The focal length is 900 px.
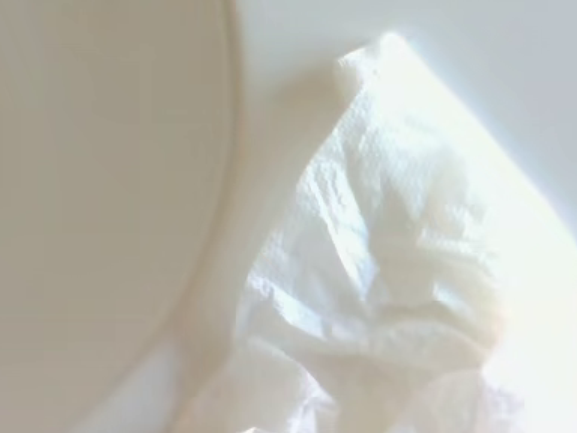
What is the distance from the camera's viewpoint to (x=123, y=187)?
24.5cm

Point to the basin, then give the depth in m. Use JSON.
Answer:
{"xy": [18, 149], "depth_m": 0.243}

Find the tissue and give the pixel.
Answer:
[379, 348]

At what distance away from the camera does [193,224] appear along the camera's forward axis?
24.6cm

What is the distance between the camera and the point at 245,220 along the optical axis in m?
0.244

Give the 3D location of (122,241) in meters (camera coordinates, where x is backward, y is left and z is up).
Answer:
(-0.246, 0.044, -0.007)

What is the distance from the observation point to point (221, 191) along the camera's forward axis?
246 millimetres

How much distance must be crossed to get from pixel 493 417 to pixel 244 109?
0.338 ft

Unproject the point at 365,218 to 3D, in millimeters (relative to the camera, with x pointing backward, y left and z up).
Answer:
(-222, -19, -1)

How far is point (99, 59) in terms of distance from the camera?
0.791ft

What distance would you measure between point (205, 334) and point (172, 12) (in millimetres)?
87

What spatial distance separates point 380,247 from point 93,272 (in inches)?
3.12

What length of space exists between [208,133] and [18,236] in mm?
57

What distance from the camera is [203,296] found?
246 millimetres

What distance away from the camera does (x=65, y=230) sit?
0.806 feet

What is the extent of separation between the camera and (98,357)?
9.79 inches
